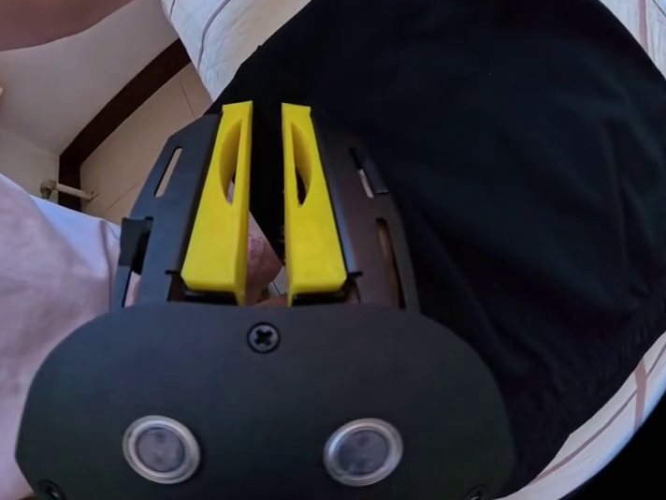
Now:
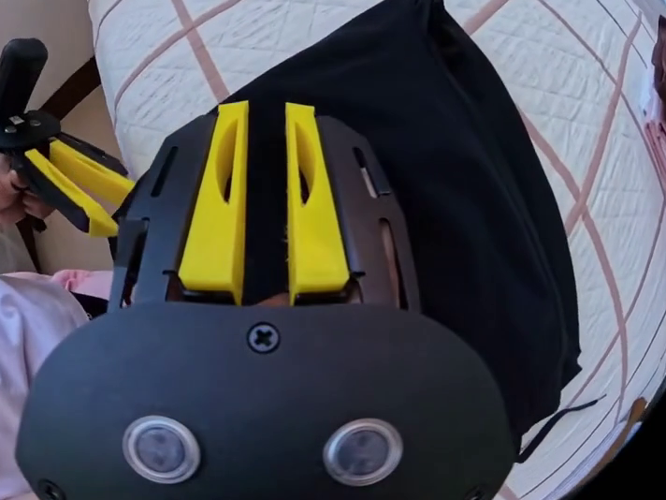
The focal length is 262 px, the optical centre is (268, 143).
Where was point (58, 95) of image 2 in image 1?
[115, 101]
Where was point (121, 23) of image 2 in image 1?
out of view
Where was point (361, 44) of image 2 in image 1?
out of view
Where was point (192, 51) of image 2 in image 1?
out of view
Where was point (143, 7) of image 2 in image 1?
out of view
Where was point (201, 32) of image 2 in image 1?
out of view
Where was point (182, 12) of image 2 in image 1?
out of view
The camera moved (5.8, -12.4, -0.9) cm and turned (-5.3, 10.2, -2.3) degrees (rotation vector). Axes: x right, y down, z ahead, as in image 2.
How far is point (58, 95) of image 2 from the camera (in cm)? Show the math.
Match in image 1: (115, 101)
Lens distortion: too large to triangulate
Depth by eye ≈ 108.9 cm
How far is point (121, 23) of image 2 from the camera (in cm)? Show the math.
Match in image 1: out of view, so can't triangulate
Depth by eye ≈ 32.3 cm
